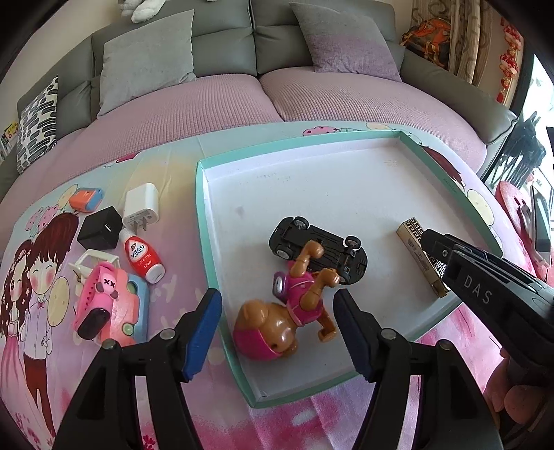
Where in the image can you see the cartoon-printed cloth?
[41, 276]

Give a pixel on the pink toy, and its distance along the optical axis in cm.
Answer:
(107, 305), 10.9 cm

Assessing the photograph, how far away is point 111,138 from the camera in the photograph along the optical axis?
354mm

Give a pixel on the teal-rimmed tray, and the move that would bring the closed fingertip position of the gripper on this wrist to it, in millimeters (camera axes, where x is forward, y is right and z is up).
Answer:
(204, 221), offset (45, -61, 49)

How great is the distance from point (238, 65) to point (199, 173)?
2.472 feet

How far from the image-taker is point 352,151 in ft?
0.854

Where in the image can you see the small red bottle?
(143, 258)

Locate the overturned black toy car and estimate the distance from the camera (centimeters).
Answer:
(335, 253), 15.1 centimeters

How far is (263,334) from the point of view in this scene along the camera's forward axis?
0.109 m

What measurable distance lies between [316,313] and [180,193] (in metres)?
0.200

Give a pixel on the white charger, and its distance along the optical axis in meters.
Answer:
(141,207), 0.190 meters

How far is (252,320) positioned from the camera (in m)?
0.111

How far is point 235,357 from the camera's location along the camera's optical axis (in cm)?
11.9

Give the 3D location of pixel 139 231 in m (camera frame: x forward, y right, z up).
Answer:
(0.200, -0.151, 0.007)

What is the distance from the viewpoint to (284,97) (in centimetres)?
45.6

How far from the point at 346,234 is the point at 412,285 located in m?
0.079

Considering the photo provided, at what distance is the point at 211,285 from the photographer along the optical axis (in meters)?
0.140

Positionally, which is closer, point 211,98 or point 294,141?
point 294,141

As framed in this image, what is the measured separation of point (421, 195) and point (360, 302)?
0.166 meters

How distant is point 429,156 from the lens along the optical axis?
0.221 meters

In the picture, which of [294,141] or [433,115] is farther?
[433,115]

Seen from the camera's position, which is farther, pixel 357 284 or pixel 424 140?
pixel 424 140

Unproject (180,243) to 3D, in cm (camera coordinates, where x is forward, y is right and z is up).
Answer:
(19.3, -9.3, -0.5)
